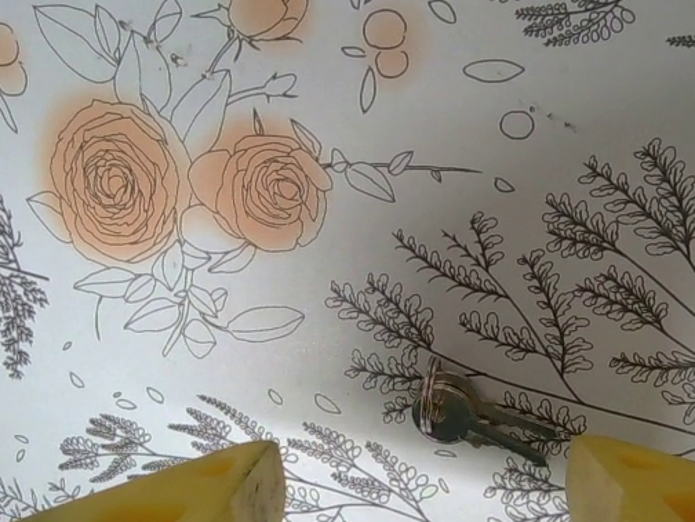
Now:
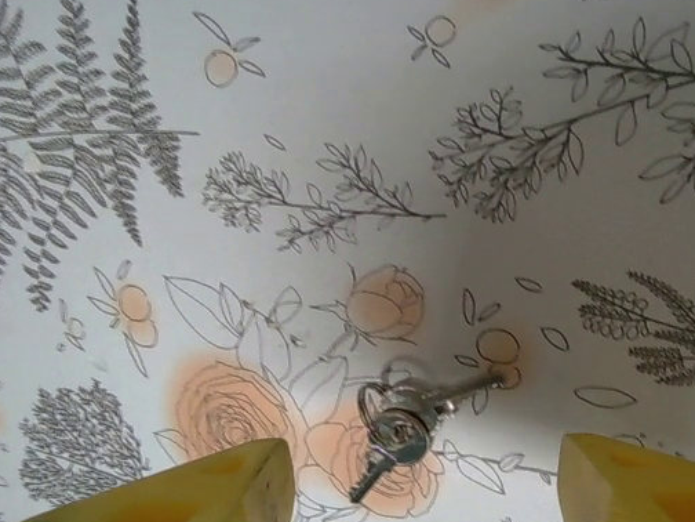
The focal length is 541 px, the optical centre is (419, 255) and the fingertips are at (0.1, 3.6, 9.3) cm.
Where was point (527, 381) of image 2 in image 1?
[415, 65]
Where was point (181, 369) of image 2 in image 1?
[54, 116]
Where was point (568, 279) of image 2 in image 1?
out of view
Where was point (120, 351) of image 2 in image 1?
out of view
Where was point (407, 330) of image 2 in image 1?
[292, 26]
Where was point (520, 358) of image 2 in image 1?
[407, 39]
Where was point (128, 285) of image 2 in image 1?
out of view
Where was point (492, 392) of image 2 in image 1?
[381, 85]
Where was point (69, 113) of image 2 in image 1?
out of view
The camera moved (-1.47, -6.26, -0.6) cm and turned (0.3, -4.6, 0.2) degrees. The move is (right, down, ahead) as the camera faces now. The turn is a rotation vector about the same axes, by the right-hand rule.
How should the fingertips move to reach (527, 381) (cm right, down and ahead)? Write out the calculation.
Match in image 1: (415, 65)
Lens distortion: small
With the camera's turn undone = (415, 65) rotated by (-0.3, 4.6, -0.2) degrees = (458, 68)
Parallax in y = 68 - 381 = -313 px
Pixels from centre = 68 - 255 = -187 px
Depth = (focal length × move down - pixels from centre × move ahead) / parallax = (541 × (-6.26) - (-187) × (-0.6)) / (-313) = (-3386.66 - 112.2) / (-313) = -3498.86 / (-313) = 11.2 cm
Right of the camera = (x - centre x) × depth / focal length = (527 - 419) × 11.2 / 541 = 2.2 cm
Down from the camera = (y - centre y) × depth / focal length = (381 - 255) × 11.2 / 541 = 2.6 cm
Offset = (right, down, depth) - fingertips = (2.2, 2.6, 11.2) - (0.1, 3.6, 9.3) = (2.1, -1.0, 1.9) cm
Between the fingers? no
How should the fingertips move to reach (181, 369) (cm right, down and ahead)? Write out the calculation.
Match in image 1: (54, 116)
Lens distortion: small
With the camera's turn undone = (54, 116) rotated by (-0.3, 4.6, -0.2) degrees = (114, 127)
Parallax in y = 127 - 369 = -242 px
Pixels from centre = 127 - 255 = -128 px
Depth = (focal length × move down - pixels from centre × move ahead) / parallax = (541 × (-6.26) - (-128) × (-0.6)) / (-242) = (-3386.66 - 76.8) / (-242) = -3463.46 / (-242) = 14.3 cm
Right of the camera = (x - centre x) × depth / focal length = (181 - 419) × 14.3 / 541 = -6.3 cm
Down from the camera = (y - centre y) × depth / focal length = (369 - 255) × 14.3 / 541 = 3.0 cm
Offset = (right, down, depth) - fingertips = (-6.3, 3.0, 14.3) - (0.1, 3.6, 9.3) = (-6.4, -0.6, 5.0) cm
Between the fingers? no
